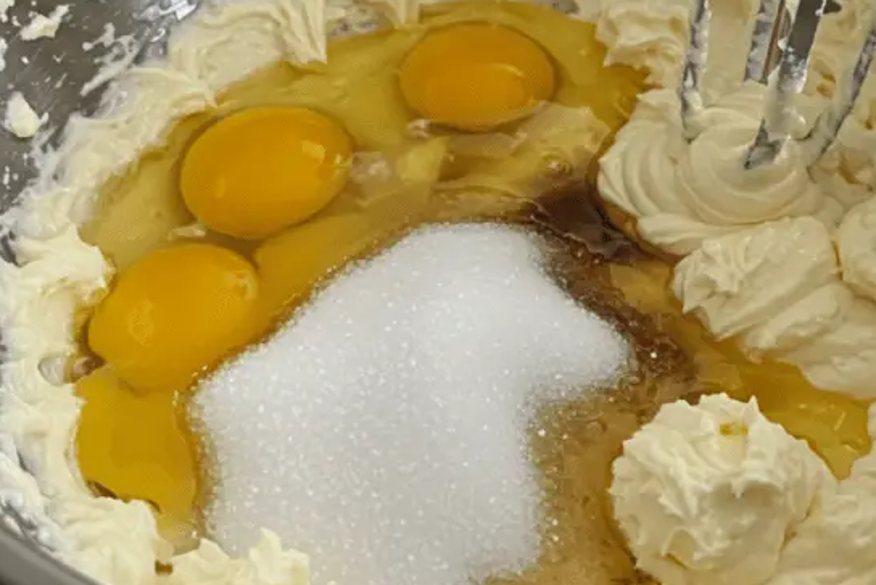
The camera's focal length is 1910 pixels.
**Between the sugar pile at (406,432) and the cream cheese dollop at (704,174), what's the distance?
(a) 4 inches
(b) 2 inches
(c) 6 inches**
a

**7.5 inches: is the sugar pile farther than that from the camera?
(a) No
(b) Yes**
b

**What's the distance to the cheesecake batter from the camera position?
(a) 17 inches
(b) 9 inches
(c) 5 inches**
a

